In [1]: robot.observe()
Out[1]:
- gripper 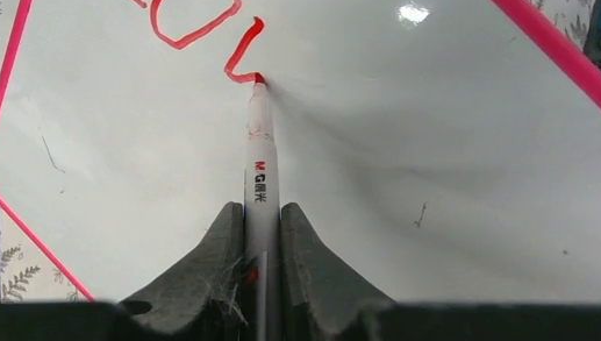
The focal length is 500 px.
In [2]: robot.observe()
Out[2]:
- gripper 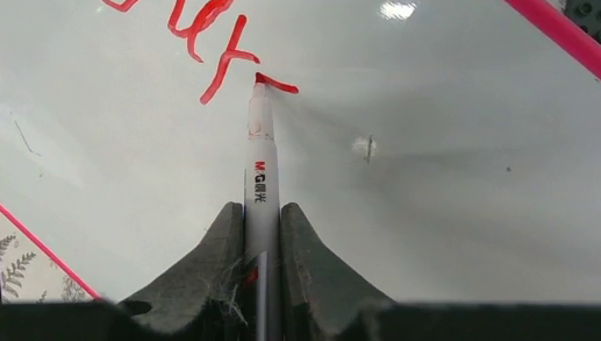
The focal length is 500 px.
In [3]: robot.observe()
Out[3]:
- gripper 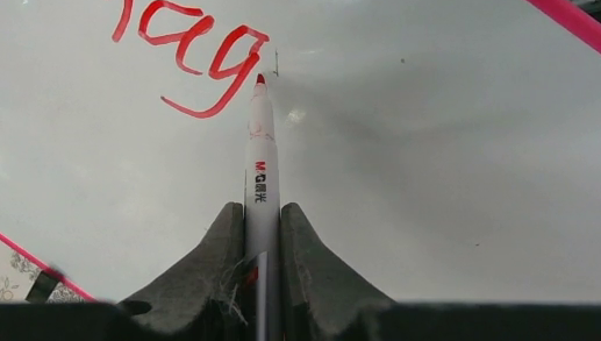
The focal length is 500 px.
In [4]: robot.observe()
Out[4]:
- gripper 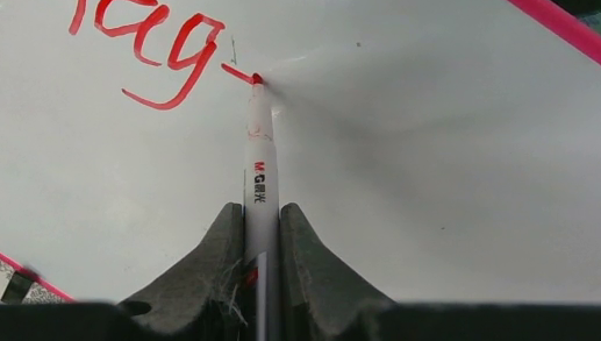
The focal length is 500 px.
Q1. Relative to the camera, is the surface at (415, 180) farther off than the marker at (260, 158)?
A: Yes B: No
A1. A: Yes

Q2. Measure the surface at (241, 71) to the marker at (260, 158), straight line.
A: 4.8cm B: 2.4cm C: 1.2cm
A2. A: 4.8cm

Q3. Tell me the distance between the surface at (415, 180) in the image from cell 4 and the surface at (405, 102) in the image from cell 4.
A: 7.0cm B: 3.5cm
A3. B: 3.5cm

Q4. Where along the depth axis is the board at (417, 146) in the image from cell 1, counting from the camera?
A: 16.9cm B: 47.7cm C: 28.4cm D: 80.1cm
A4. A: 16.9cm

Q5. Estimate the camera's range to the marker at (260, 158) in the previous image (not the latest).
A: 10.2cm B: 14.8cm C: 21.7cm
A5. B: 14.8cm

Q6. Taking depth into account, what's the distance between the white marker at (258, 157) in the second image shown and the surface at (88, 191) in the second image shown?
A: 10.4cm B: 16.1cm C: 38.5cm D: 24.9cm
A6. B: 16.1cm

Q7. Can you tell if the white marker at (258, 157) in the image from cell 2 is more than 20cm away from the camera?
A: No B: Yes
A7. A: No

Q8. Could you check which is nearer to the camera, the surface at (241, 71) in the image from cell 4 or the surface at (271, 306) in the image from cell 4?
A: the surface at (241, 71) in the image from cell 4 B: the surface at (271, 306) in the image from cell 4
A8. B: the surface at (271, 306) in the image from cell 4

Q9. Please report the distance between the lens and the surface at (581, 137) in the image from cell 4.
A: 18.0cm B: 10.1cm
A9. A: 18.0cm

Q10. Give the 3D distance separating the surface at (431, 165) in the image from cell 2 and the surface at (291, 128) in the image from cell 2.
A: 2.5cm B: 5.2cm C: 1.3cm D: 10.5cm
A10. B: 5.2cm

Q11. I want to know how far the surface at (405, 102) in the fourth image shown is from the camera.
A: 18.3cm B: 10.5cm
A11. A: 18.3cm

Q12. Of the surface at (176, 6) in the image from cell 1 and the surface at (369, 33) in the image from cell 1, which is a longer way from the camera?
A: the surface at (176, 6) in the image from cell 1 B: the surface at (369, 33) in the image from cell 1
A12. A: the surface at (176, 6) in the image from cell 1

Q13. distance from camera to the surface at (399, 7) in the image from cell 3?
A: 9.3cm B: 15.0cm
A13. B: 15.0cm

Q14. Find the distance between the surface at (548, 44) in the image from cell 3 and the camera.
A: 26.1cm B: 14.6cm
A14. B: 14.6cm

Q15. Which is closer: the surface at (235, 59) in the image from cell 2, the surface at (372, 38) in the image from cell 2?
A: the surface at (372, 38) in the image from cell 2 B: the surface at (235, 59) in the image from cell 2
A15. A: the surface at (372, 38) in the image from cell 2

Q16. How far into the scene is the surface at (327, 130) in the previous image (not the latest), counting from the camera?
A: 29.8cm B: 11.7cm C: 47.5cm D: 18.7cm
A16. D: 18.7cm

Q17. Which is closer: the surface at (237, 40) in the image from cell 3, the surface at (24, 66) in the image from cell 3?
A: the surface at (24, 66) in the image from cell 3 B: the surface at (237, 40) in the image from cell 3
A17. B: the surface at (237, 40) in the image from cell 3

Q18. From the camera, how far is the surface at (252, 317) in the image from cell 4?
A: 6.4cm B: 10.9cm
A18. B: 10.9cm

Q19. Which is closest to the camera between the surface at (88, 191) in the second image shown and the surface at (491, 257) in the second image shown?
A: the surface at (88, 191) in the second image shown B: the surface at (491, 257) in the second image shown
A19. B: the surface at (491, 257) in the second image shown

